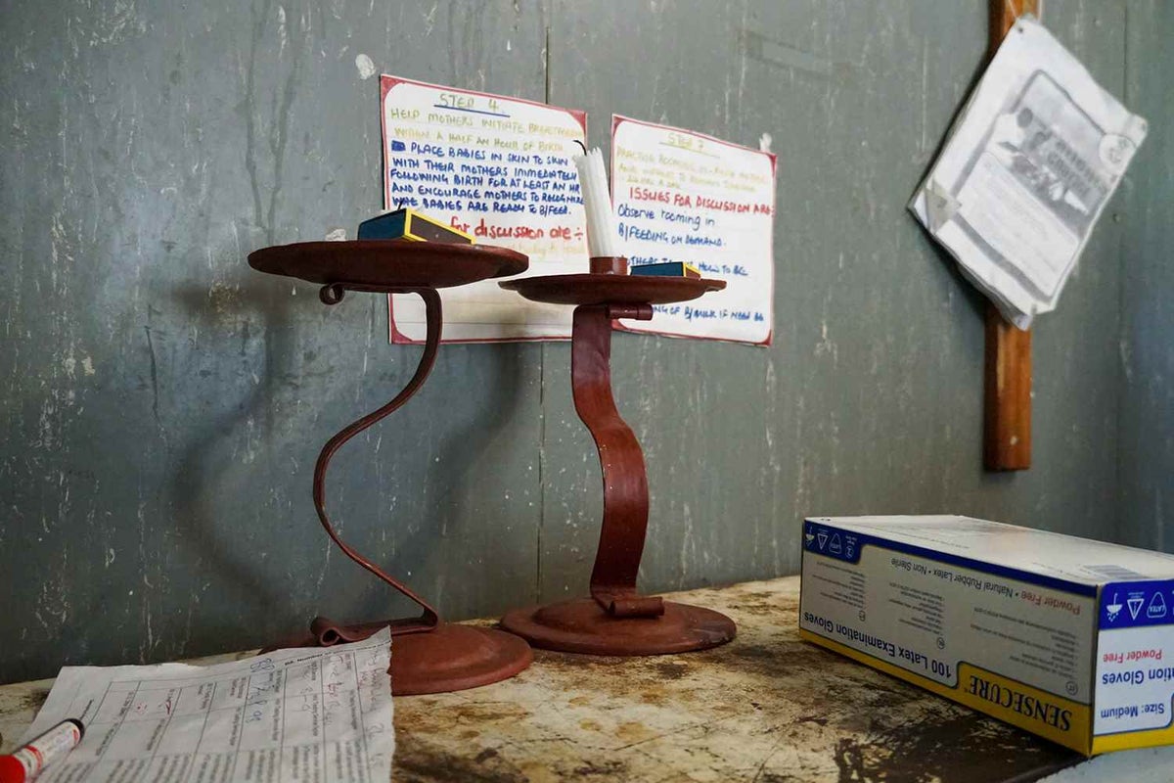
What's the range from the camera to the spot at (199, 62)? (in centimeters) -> 98.6
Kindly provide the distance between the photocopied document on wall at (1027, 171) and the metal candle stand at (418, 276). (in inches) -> 33.5
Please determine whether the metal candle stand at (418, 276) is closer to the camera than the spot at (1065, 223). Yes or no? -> yes
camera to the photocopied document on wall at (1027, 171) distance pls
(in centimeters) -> 151.4
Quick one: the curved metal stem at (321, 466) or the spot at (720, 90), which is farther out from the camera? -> spot at (720, 90)
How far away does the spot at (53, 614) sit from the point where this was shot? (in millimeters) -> 948
